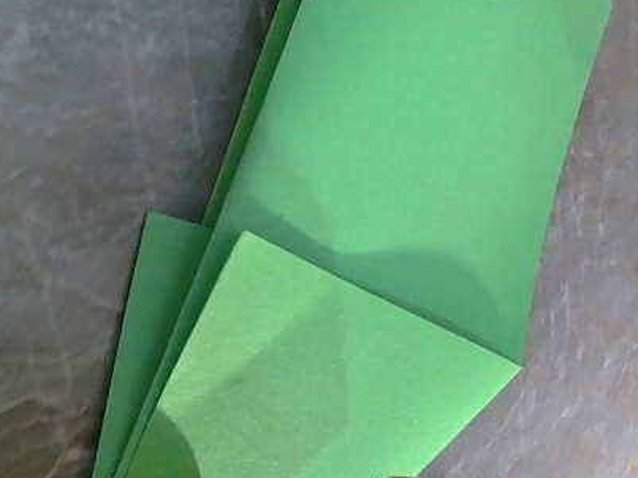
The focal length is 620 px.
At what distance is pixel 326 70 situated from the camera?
3.97 inches

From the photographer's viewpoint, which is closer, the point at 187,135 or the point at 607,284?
the point at 187,135

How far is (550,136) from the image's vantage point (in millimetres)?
157

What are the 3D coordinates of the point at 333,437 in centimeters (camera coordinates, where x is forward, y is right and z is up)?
(10.5, 0.2, -3.4)

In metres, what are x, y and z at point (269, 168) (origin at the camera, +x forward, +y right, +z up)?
(0.094, -0.007, 0.010)

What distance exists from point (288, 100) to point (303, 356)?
1.57 inches

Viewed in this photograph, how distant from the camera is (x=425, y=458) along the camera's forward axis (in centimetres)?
12.5

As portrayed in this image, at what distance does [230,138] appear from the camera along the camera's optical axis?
0.312ft

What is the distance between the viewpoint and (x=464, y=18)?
4.92 inches

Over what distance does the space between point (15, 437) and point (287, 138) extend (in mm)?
56

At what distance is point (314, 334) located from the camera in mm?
99

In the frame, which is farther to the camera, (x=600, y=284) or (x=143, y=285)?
(x=600, y=284)

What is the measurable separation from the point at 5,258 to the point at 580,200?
18.8 cm

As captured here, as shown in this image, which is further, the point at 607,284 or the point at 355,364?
the point at 607,284

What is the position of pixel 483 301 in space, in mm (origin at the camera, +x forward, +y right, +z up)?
(140, 37, -14)

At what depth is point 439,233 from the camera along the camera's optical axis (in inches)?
4.95

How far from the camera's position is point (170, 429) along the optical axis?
3.35 inches

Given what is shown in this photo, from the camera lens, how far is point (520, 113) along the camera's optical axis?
14.5 centimetres

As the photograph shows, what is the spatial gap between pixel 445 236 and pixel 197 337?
0.200 ft

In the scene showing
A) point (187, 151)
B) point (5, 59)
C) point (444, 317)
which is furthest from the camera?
point (444, 317)

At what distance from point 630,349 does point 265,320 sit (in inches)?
9.51

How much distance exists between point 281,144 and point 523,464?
0.153 m

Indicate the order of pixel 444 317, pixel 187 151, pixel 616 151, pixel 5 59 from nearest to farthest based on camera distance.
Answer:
1. pixel 5 59
2. pixel 187 151
3. pixel 444 317
4. pixel 616 151
